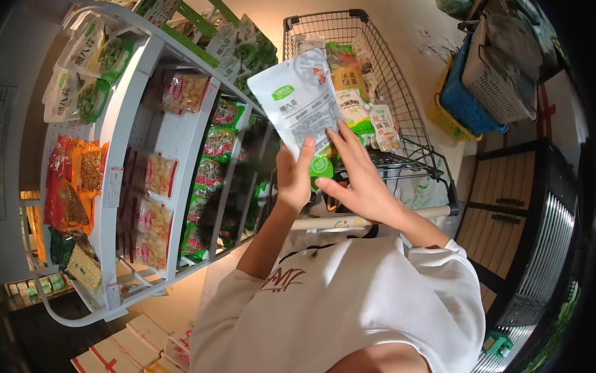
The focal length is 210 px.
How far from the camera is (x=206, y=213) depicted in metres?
0.863

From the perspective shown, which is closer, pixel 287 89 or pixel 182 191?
pixel 287 89

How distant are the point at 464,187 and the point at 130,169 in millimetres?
1972

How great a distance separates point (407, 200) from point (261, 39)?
126.1cm

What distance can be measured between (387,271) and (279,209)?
0.606 feet

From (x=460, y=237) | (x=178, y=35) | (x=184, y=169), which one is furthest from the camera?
(x=460, y=237)

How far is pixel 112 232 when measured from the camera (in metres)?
0.352

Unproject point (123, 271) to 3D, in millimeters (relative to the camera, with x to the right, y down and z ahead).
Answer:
(-668, 331, 551)

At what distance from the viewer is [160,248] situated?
24.76 inches

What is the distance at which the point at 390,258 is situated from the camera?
10.94 inches

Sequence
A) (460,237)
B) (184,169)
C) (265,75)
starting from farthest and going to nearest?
(460,237), (184,169), (265,75)

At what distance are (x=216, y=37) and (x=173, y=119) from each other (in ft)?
1.122

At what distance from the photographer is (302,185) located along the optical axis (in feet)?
0.981

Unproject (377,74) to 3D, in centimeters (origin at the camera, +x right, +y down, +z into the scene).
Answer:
(36.9, -49.9, 79.4)

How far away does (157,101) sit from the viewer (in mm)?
546

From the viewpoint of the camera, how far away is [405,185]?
131.5cm

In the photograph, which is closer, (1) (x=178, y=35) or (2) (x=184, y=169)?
(1) (x=178, y=35)

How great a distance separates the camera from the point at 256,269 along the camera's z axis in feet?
1.190

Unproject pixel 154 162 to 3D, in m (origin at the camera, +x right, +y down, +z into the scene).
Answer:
(-0.491, -0.088, 0.595)

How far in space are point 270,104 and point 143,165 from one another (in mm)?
608

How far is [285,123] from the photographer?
0.277m

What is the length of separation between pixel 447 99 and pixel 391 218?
1.132 m
